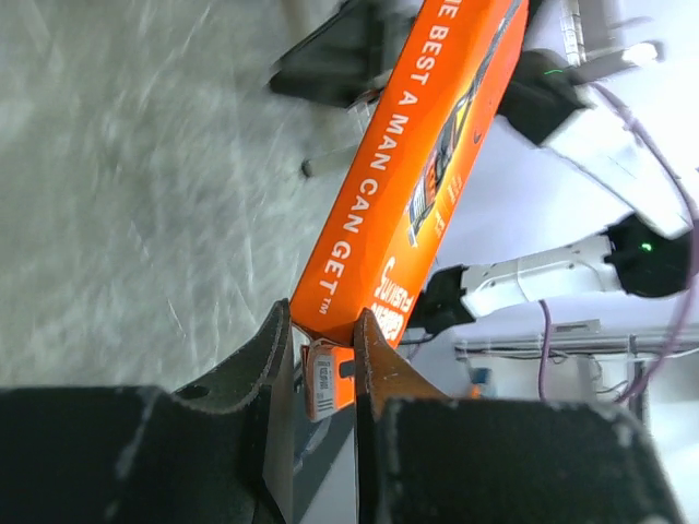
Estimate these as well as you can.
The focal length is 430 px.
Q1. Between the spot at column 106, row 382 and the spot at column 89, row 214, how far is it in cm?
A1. 12.6

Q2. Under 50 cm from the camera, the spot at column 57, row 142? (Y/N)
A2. Y.

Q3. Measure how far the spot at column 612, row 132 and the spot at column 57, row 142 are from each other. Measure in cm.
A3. 46.6

